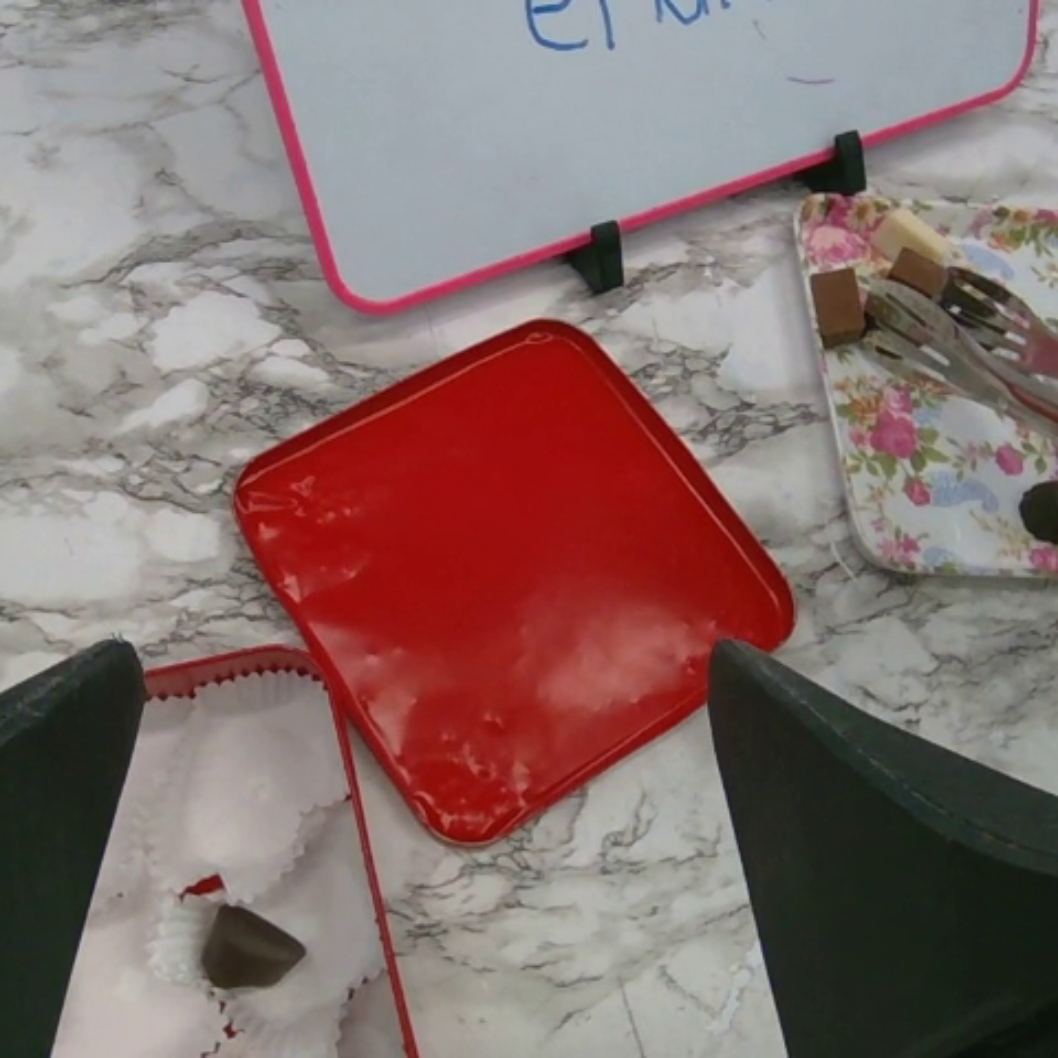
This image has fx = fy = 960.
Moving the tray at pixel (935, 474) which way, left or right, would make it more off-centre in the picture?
Right.
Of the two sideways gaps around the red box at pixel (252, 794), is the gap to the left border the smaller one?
Yes.
